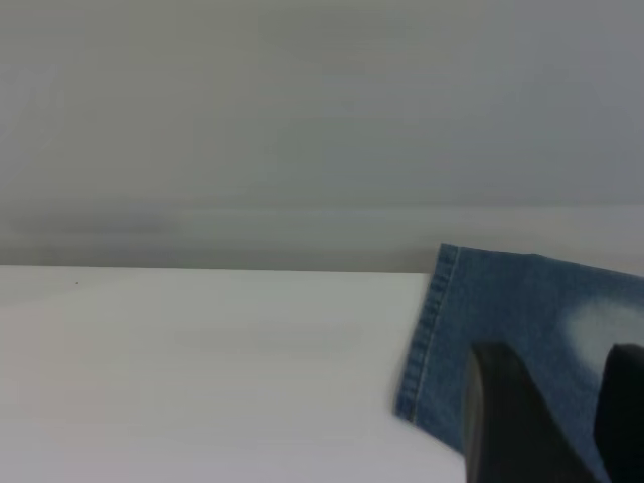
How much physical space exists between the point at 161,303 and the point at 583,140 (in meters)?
0.40

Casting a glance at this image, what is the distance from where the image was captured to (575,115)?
0.53 m

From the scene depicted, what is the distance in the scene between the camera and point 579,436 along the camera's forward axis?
1.604ft

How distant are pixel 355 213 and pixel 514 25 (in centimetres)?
22.7

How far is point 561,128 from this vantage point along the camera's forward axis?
537mm

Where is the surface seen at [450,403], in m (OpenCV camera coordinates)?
(0.099, 0.126, 0.504)

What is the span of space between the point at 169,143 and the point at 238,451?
0.27 metres

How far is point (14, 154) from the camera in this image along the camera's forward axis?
55.0cm

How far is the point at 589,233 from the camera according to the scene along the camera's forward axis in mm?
630

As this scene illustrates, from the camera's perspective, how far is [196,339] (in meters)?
0.53

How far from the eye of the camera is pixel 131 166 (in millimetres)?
561

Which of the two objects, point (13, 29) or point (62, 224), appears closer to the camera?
point (13, 29)

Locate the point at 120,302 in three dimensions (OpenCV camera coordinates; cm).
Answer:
(-18.6, 4.8, 55.2)

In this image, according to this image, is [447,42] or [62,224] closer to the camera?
[447,42]

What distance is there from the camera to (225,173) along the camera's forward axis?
569 millimetres

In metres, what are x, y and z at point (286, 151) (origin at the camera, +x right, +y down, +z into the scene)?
(-0.038, -0.087, 0.549)

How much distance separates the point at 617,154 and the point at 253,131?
32.8 centimetres

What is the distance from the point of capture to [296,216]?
2.013 feet

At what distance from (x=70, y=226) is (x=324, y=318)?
0.28 metres

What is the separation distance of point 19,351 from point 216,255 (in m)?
0.20

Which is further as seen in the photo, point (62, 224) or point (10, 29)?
point (62, 224)
